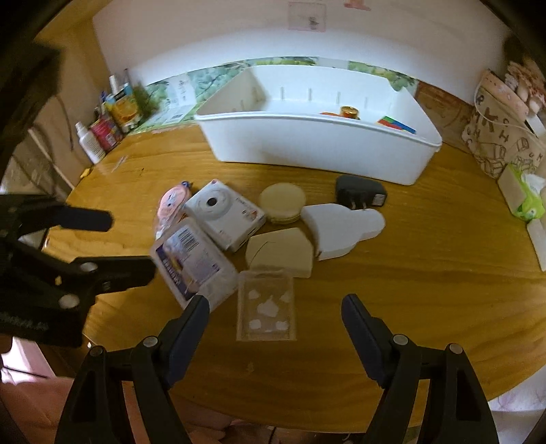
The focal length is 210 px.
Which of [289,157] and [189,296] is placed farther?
[289,157]

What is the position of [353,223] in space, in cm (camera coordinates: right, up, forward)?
(7.6, 1.8, 19.9)

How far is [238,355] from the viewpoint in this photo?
166 millimetres

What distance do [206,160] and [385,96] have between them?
0.367m

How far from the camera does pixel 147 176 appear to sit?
0.991ft

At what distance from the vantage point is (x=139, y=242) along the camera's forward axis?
235 millimetres

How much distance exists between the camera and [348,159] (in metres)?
0.233

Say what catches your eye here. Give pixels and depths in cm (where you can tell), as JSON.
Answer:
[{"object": "tissue pack", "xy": [526, 198]}, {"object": "table", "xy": [410, 273], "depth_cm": 18.8}, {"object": "labelled clear box", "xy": [193, 265]}, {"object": "white bin", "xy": [317, 150], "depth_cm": 23.3}, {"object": "small clear case", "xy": [266, 309]}, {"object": "printed bag", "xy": [495, 137]}]

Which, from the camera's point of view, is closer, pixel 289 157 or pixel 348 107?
pixel 289 157

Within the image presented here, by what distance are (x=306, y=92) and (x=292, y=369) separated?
0.464 metres

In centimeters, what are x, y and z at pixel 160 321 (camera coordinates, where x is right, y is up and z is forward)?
(-11.9, -8.3, 18.3)

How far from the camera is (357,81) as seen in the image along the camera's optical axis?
11.92 inches

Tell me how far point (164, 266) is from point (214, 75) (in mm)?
446

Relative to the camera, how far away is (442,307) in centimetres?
16.4

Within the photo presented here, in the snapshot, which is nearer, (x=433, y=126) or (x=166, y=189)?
(x=433, y=126)

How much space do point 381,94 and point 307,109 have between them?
16.2cm

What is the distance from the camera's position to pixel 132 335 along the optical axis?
0.575 ft

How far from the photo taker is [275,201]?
225 millimetres
